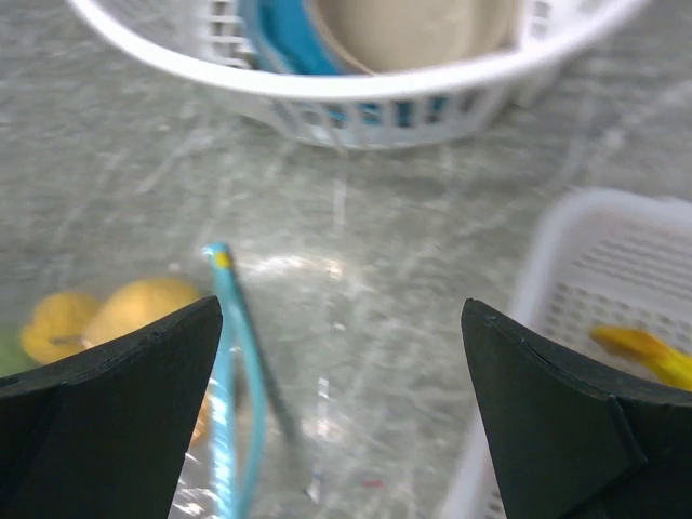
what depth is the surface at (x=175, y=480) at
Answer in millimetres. 116 mm
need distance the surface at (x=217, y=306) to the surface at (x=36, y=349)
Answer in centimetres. 27.4 cm
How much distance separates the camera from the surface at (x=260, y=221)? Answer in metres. 0.387 m
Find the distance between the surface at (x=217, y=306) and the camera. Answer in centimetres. 14.9 cm
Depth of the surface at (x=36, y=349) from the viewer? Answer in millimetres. 328 mm
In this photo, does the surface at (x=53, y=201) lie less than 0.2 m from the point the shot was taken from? no
